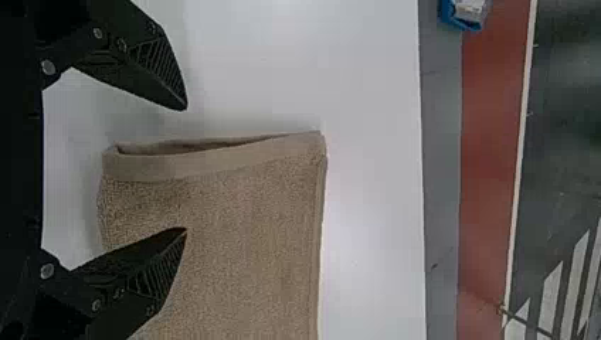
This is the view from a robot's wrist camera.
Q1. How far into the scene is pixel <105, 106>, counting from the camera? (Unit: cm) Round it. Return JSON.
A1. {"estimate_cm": 18}

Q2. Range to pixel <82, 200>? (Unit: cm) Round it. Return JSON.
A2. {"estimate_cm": 18}

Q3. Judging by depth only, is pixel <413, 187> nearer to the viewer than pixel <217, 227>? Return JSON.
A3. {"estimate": false}

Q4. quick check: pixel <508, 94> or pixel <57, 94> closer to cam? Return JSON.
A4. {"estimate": "pixel <57, 94>"}

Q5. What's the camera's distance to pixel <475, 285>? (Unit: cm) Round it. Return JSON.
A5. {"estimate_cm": 244}

